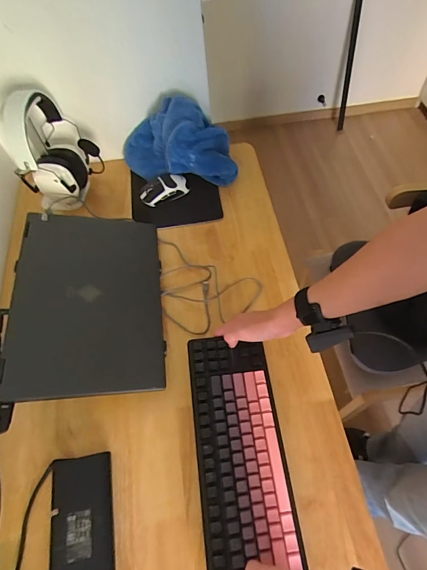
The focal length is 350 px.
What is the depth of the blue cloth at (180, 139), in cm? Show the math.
Edge pixels: (123, 144), (229, 144)
Physical size ~ 24.8 cm
Apparent size = 229 - 123 = 106 px
Depth = focal length * physical size / apparent size = 350 * 24.8 / 106 = 81.9 cm
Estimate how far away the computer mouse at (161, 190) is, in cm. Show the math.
Edge pixels: (139, 198), (186, 181)
Physical size ~ 11.9 cm
Apparent size = sqrt((186 - 139)**2 + (198 - 181)**2) = 50 px
Depth = focal length * physical size / apparent size = 350 * 11.9 / 50 = 83.3 cm
